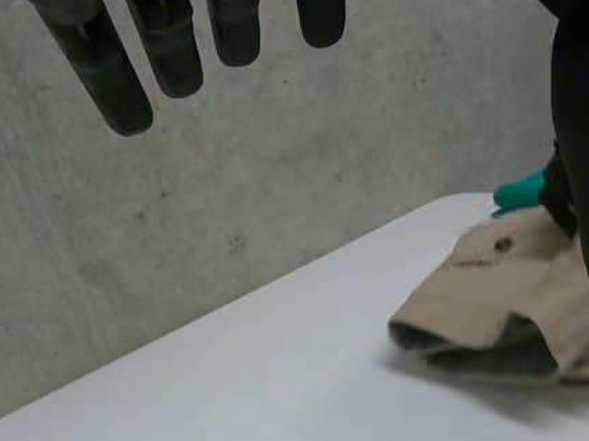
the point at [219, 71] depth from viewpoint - 73.2 cm
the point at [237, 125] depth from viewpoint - 75.0 cm
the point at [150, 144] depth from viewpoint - 68.4 cm
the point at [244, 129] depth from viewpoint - 75.5 cm
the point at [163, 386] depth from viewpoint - 55.2 cm
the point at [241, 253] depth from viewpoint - 76.1 cm
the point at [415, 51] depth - 93.7 cm
